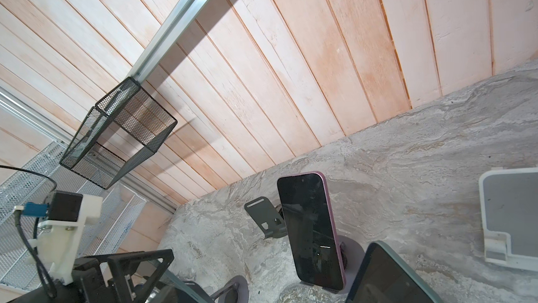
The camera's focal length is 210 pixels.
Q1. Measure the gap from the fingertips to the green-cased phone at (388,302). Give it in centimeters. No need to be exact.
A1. 5cm.

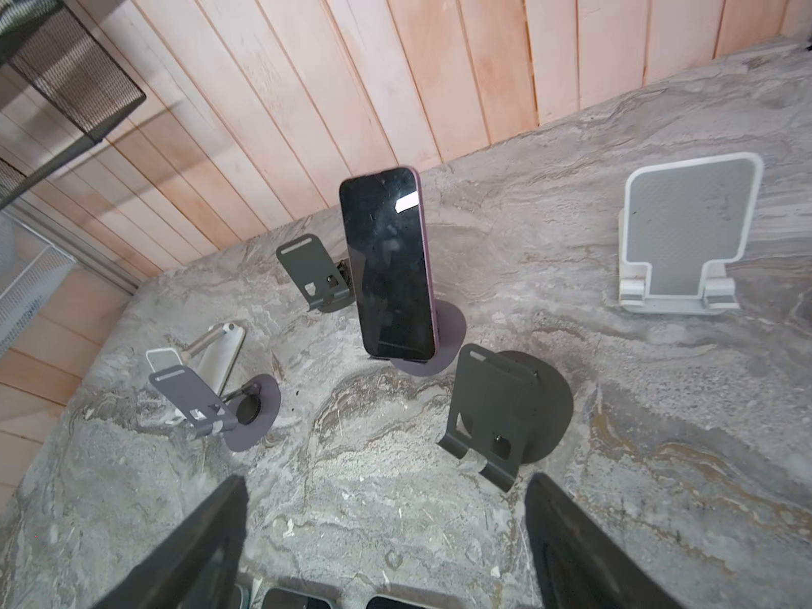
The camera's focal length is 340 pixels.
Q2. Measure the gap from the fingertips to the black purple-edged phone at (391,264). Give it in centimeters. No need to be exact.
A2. 20cm.

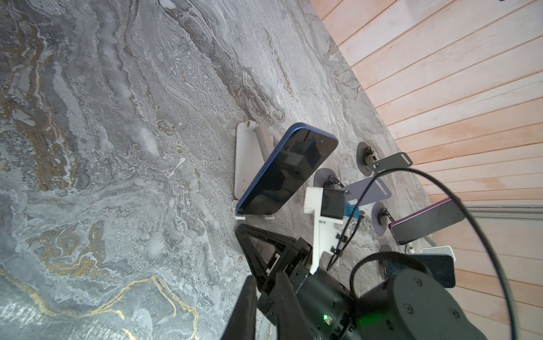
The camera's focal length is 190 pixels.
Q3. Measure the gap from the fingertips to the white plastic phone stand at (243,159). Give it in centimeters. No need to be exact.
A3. 21cm.

